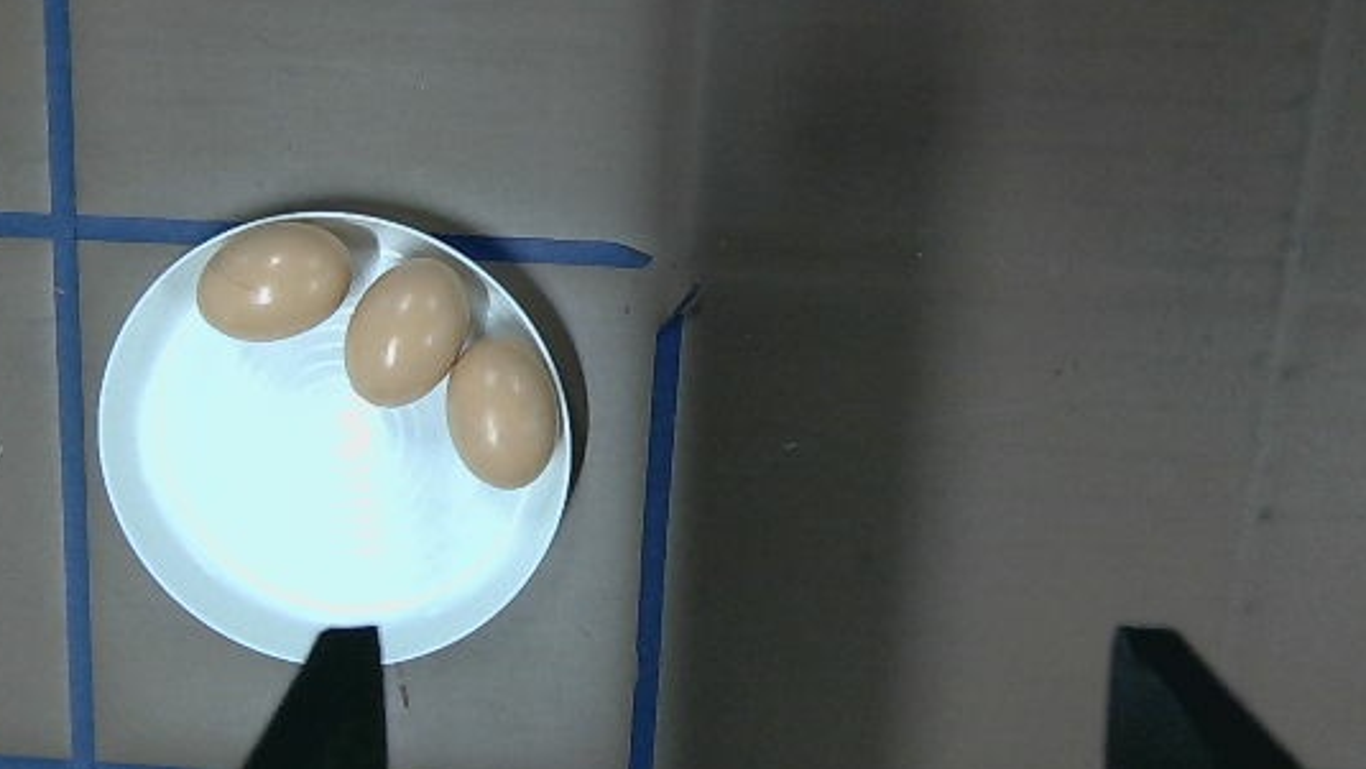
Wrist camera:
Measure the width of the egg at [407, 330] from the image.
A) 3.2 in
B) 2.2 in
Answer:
B
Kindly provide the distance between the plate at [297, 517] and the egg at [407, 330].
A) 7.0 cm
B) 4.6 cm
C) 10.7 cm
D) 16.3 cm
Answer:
C
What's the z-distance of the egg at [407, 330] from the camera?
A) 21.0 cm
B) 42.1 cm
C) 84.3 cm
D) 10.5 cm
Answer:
B
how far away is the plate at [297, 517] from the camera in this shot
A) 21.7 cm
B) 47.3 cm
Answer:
B
